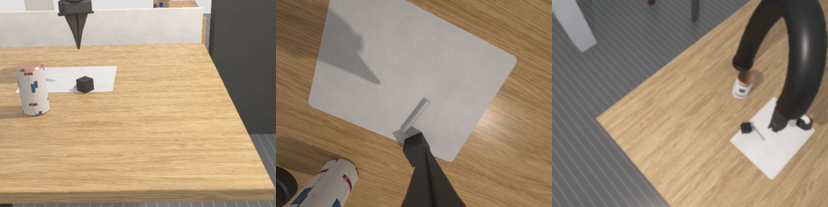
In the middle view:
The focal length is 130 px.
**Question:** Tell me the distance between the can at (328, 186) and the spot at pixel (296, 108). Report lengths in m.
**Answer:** 0.14 m

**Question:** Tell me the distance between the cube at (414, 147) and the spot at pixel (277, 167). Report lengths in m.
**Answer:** 0.28 m

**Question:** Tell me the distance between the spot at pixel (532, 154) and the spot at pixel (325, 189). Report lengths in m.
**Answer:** 0.34 m

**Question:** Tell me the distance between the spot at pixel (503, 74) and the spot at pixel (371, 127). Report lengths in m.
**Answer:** 0.23 m

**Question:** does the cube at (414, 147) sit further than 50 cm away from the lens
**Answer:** nope

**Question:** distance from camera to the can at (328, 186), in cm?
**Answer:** 19 cm

